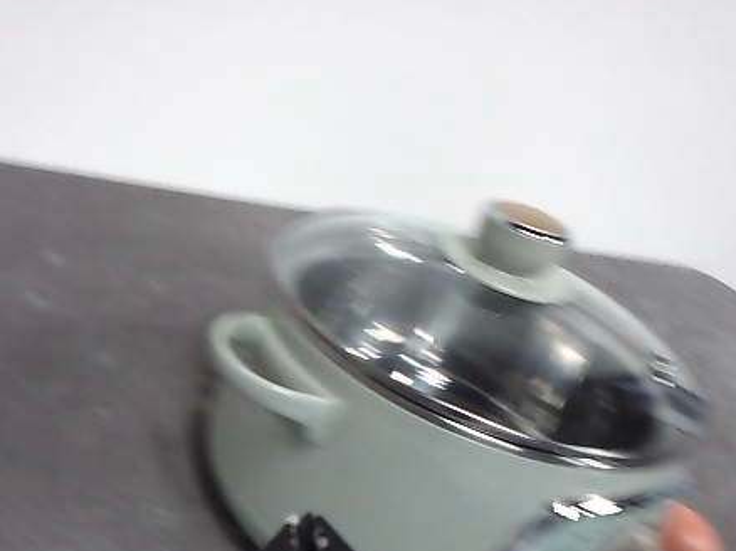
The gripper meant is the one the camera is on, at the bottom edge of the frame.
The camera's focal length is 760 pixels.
<question>Sideways distance, fingertips to the pot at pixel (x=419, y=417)?</question>
<answer>Close to 4.5cm right.</answer>
<question>Along the direction of approach, how far does the pot lie ahead of the tips?</question>
<answer>16.8cm from the fingertips.</answer>
